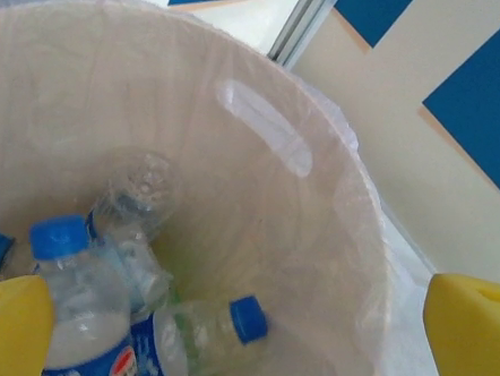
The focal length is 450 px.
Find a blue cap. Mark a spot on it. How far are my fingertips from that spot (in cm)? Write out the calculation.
Where the fingertips would meet: pixel (237, 298), depth ≈ 9.4 cm
Blue cap: pixel (248, 317), depth ≈ 30.8 cm
Ahead = object depth - fingertip depth = 30.8 - 9.4 = 21.4 cm
Right of the fingertips ≈ 1.1 cm
Down from the fingertips ≈ 9.3 cm
Distance = √(ahead² + right² + down²) = √(21.4² + 1.1² + 9.3²) = 23.4 cm
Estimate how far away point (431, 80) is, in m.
0.623
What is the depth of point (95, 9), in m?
0.266
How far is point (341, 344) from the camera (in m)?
0.216
